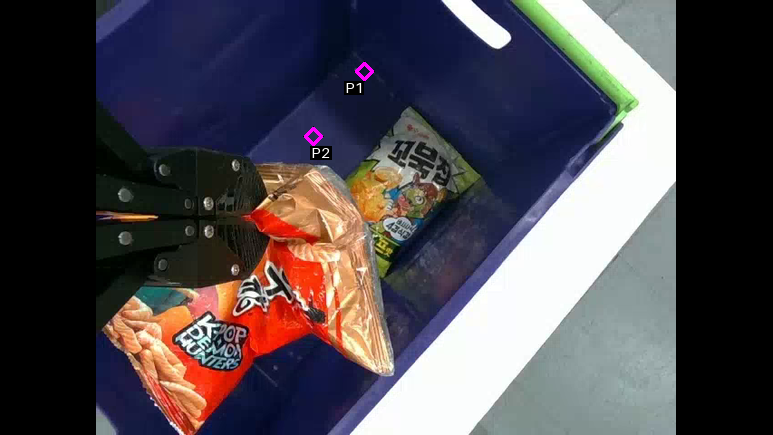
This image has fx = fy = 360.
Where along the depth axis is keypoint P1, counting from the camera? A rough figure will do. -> Roughly 390 mm.
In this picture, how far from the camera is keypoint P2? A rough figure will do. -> Maybe 378 mm.
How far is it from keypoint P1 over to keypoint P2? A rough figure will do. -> Somewhere around 93 mm.
